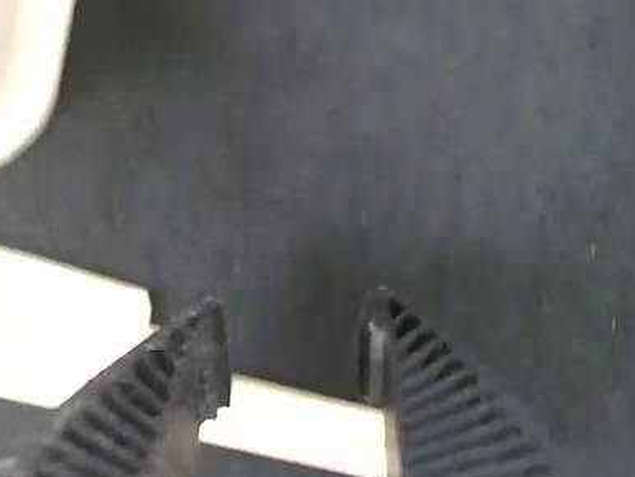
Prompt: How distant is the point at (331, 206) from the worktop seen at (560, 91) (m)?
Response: 0.052

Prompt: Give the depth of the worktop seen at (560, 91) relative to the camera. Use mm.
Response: 153

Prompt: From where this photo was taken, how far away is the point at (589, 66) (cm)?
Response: 15.4

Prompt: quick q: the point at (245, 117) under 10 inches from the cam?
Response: Yes

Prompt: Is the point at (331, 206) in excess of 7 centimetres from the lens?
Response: Yes

